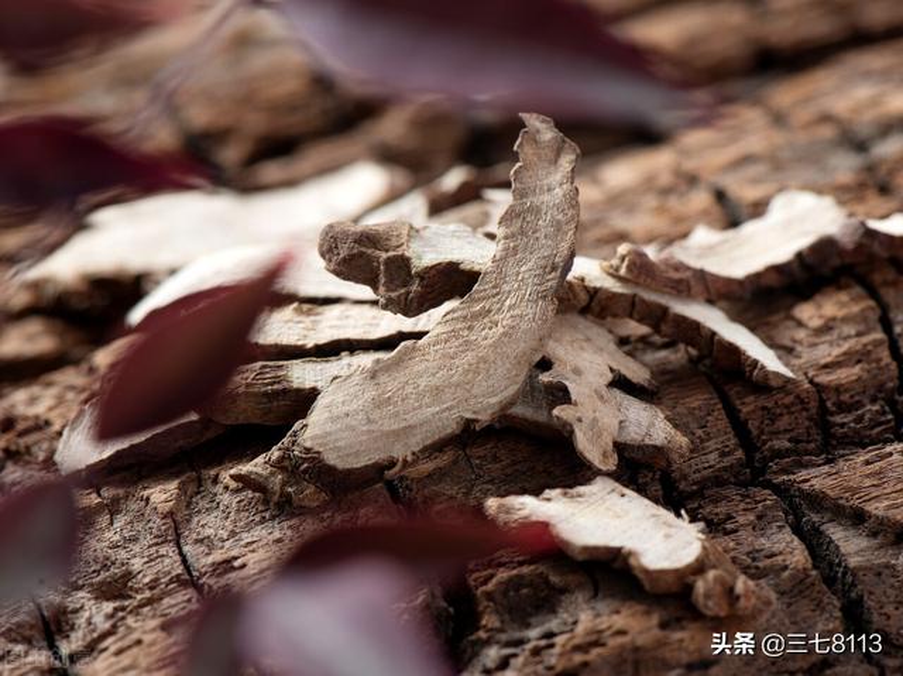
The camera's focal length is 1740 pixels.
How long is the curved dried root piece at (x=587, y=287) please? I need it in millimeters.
60 mm

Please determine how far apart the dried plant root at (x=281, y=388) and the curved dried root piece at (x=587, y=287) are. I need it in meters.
0.042 m

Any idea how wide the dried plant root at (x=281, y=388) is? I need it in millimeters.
8 mm

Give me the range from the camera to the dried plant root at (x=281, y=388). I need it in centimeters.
21.4 cm

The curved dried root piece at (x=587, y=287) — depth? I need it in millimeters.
224 mm

